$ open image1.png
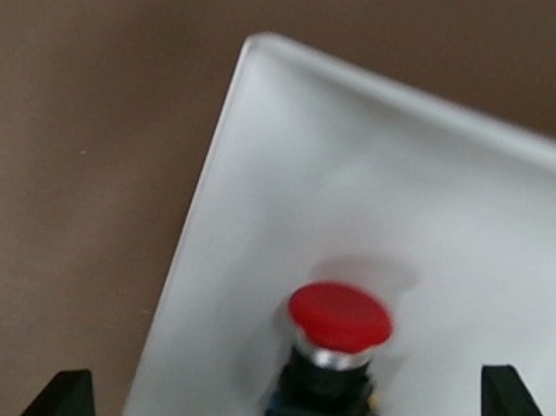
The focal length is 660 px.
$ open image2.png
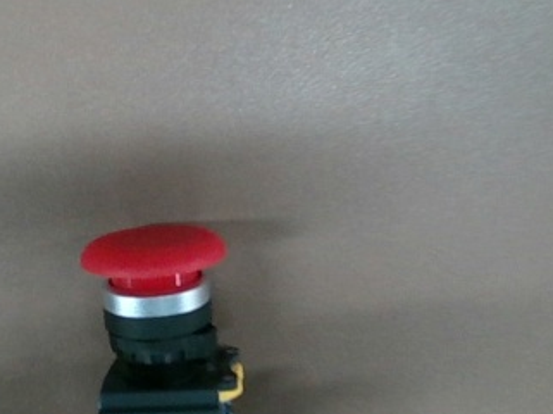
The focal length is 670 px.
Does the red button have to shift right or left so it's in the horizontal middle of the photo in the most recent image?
right
